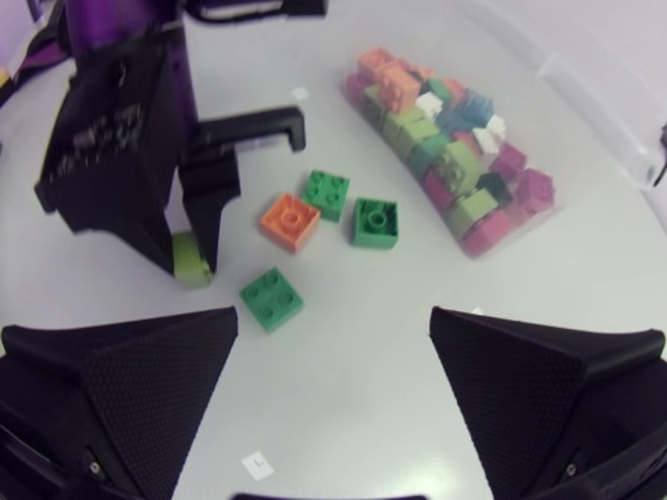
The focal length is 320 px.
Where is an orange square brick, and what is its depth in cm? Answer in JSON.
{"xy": [288, 220], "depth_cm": 23.2}
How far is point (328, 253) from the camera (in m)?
0.240
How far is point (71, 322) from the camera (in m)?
0.183
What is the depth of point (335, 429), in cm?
18.2
